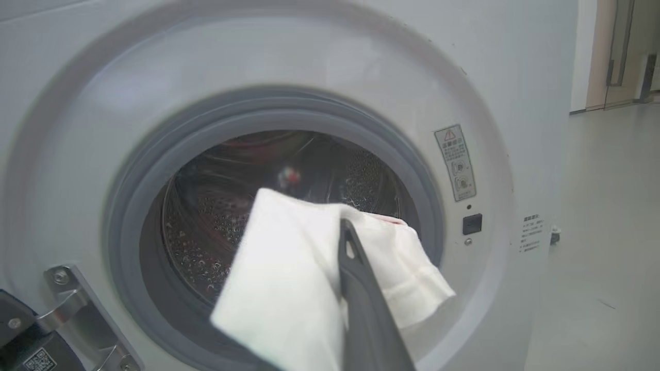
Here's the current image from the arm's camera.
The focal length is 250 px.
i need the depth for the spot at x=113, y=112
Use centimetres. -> Approx. 18.1 centimetres.
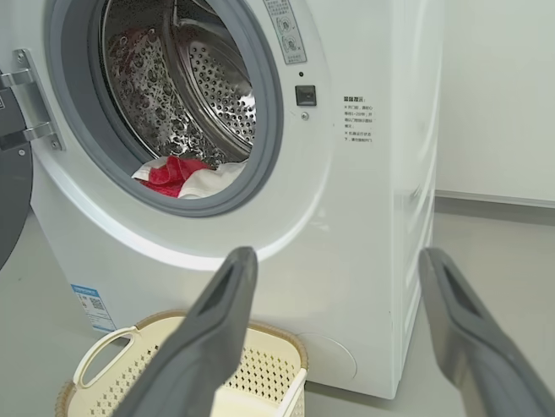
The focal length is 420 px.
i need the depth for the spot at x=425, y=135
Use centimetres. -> Approx. 66.2 centimetres.
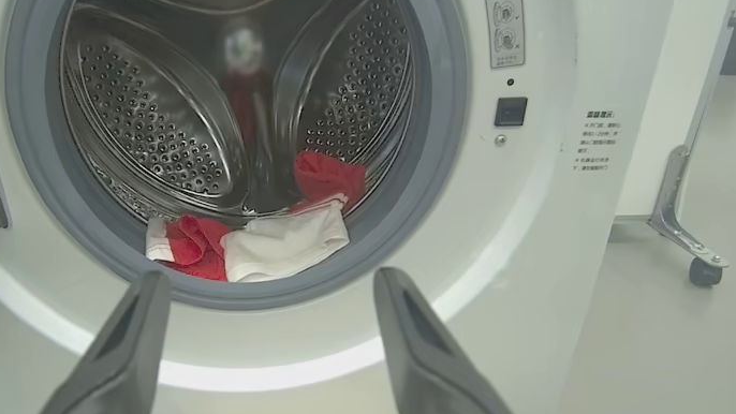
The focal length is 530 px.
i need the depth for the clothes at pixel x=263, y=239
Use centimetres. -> Approx. 45.8 centimetres.
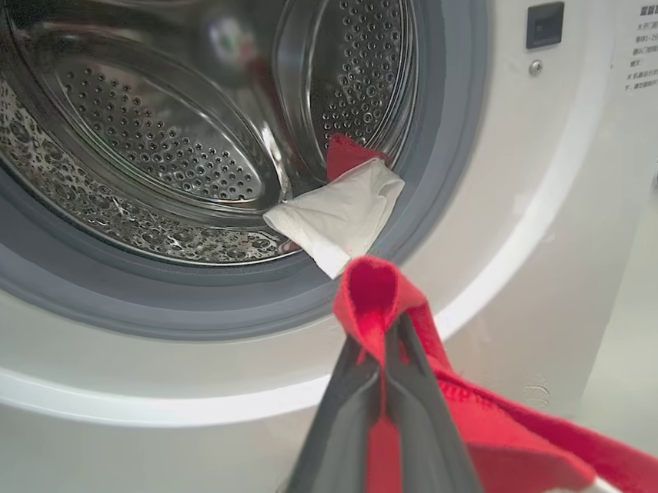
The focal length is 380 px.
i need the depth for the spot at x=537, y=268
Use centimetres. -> Approx. 29.0 centimetres.
